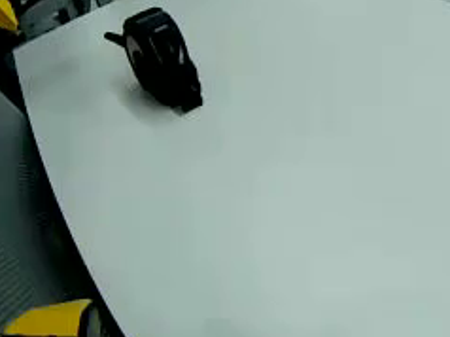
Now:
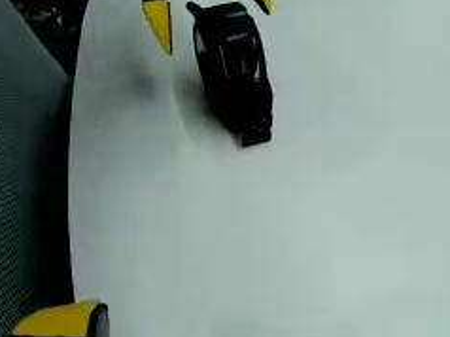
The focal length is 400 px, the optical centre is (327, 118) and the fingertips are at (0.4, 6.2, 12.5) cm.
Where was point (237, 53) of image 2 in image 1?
[164, 40]
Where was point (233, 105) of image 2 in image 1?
[166, 86]
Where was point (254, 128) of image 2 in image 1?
[188, 99]
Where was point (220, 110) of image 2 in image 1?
[156, 92]
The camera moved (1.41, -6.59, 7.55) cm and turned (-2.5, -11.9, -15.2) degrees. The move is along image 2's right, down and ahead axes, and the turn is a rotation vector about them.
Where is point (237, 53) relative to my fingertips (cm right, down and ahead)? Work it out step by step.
Match in image 1: (164, 40)
Lens distortion: too large to triangulate
Depth by eye: about 29.3 cm
Right of the camera: about -6.8 cm
Down from the camera: about -4.9 cm
Offset = (right, down, depth) - fingertips = (-6.8, -4.9, 29.3) - (0.4, 6.2, 12.5) = (-7.2, -11.1, 16.8) cm
Between the fingers? no
